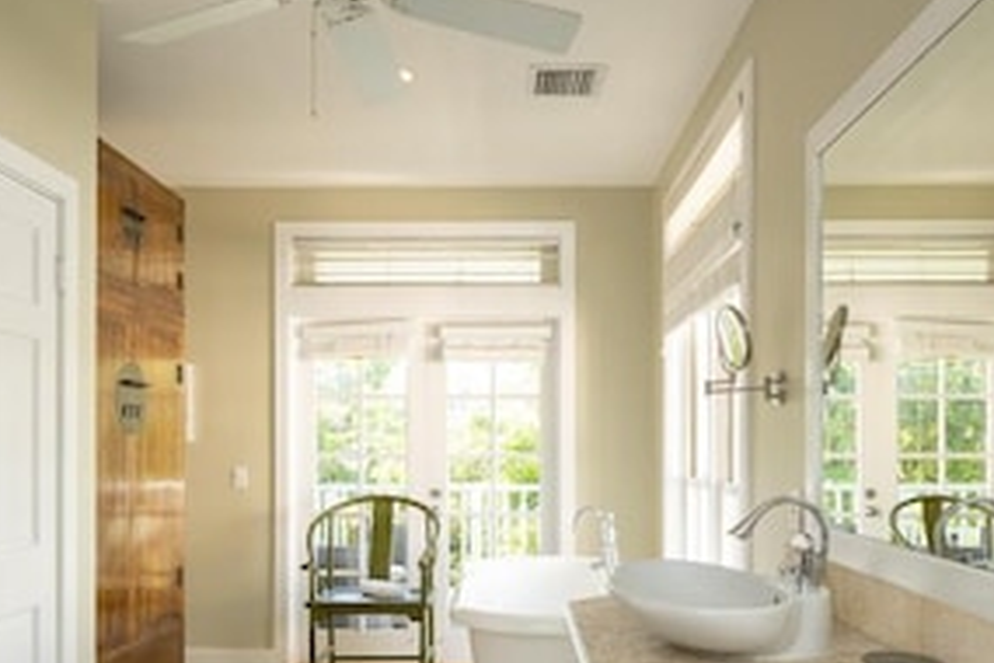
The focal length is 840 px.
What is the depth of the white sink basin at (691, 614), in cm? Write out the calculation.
Opposite edges: (610, 588), (793, 620)
Physical size ≈ 33.3 cm
Apparent size = √((793 - 610)² + (620 - 588)²) = 186 px
Depth = focal length × physical size / apparent size = 840 × 33.3 / 186 = 150.4 cm
